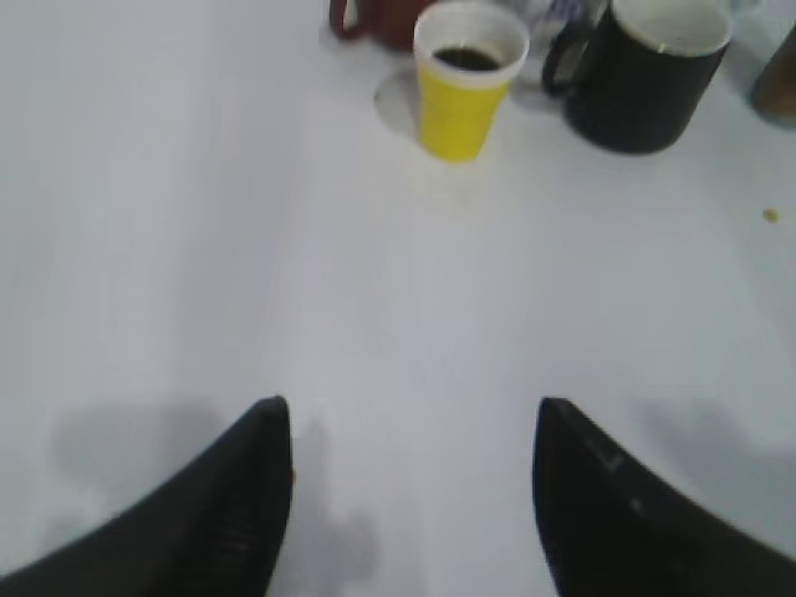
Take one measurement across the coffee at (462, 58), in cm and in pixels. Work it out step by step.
Actual size ≈ 4.3 cm
Edges: (435, 53), (499, 65)
Apparent size = sqrt((499 - 435)^2 + (65 - 53)^2) = 65 px
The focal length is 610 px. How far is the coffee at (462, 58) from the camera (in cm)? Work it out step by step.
Distance from the camera = focal length * actual size / apparent size = 610 * 4.3 / 65 = 40.4 cm
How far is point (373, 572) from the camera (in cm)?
28.2
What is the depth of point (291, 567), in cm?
28.1
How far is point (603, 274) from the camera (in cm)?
38.6
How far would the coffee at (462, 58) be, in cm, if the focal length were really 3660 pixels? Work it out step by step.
Distance from the camera = focal length * actual size / apparent size = 3660 * 4.3 / 65 = 242.1 cm
